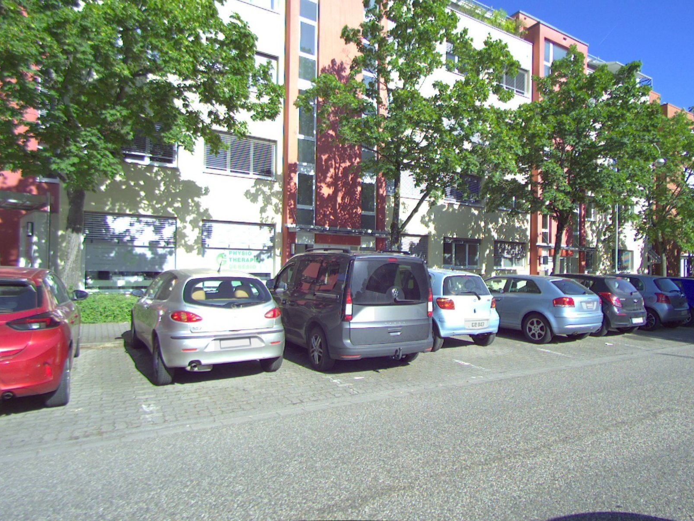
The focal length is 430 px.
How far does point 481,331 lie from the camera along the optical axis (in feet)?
28.8

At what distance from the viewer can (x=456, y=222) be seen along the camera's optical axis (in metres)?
23.2

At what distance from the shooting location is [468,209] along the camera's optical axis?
23571 millimetres

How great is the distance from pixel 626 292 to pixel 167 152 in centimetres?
1531

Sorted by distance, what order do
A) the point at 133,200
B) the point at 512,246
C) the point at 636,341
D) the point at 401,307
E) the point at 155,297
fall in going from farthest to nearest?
the point at 512,246, the point at 133,200, the point at 636,341, the point at 401,307, the point at 155,297

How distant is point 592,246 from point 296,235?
20.2 metres

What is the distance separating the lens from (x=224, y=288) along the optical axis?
6.87 metres

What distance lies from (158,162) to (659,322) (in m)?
17.1

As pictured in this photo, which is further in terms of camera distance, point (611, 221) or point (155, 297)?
point (611, 221)

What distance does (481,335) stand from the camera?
8749 millimetres

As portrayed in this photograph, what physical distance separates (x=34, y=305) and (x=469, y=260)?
72.4ft

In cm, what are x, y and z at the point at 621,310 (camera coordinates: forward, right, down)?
(1042, 672, 118)

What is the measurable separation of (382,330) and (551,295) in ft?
15.5

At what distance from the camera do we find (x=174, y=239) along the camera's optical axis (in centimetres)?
1585

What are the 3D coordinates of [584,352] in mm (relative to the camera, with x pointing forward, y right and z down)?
(8088, 4526, 1674)

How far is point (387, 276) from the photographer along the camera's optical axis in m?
6.54

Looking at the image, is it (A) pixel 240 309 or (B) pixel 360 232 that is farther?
(B) pixel 360 232

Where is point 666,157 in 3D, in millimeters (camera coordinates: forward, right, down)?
(23730, 17765, -5503)

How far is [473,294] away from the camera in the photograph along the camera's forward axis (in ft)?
27.0

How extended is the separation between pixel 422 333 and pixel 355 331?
1221 millimetres

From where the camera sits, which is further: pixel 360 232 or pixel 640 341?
pixel 360 232

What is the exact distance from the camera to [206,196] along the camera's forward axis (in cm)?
1645

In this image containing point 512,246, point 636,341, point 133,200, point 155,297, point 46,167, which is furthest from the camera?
point 512,246
